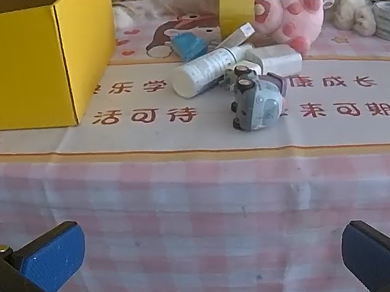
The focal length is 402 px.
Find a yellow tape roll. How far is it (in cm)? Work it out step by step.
Position in the image: (235, 8)
Endpoints: (218, 11), (256, 11)
Size in the image = 256 − 218 = 38 px
True size ≈ 4.5 cm
Distance = focal length × true size / size in the image = 402 × 4.5 / 38 = 47.6 cm
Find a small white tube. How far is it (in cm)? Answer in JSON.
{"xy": [277, 58], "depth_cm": 41.6}
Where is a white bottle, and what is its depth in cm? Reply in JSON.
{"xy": [208, 71], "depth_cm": 39.3}
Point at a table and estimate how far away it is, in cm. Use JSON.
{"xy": [205, 202], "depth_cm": 29.8}
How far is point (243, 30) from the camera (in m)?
0.441
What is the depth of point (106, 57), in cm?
47.2
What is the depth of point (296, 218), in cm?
30.3
